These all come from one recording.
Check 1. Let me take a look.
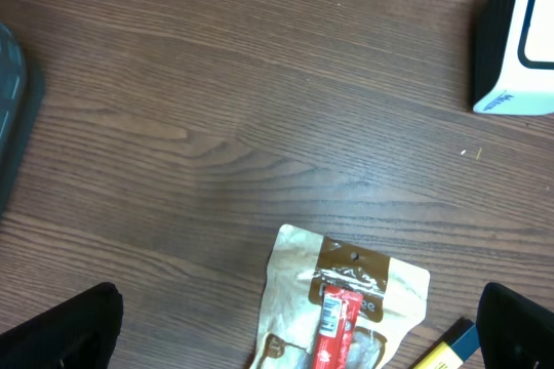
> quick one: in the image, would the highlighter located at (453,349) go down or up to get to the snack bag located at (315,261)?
up
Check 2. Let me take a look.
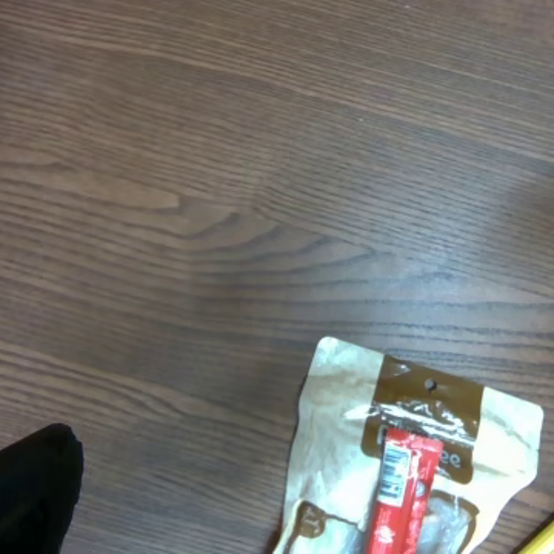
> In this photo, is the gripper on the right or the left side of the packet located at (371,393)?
left
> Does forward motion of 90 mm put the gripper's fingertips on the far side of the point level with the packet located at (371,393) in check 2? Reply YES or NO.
NO
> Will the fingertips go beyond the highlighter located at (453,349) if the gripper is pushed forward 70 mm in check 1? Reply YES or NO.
NO
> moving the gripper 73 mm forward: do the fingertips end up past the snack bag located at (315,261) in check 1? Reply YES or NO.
NO
